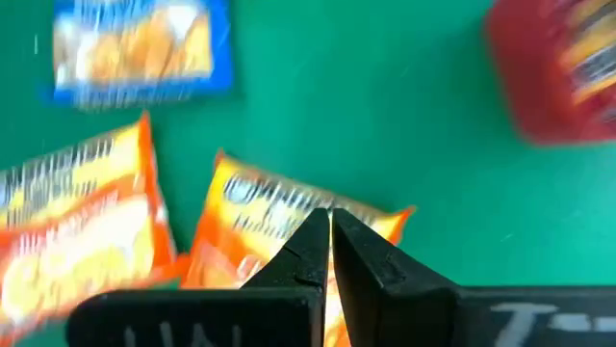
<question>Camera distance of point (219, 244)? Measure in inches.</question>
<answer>Close to 7.5in.</answer>
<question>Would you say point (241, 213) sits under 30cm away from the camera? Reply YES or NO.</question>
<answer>YES</answer>
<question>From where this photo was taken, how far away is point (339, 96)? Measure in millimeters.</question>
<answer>About 234mm from the camera.</answer>
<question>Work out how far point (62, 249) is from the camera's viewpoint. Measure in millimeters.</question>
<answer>It's 196mm away.</answer>
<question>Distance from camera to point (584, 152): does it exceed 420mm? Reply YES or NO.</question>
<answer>NO</answer>
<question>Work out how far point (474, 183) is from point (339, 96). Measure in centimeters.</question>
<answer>About 11.6cm, straight-line.</answer>
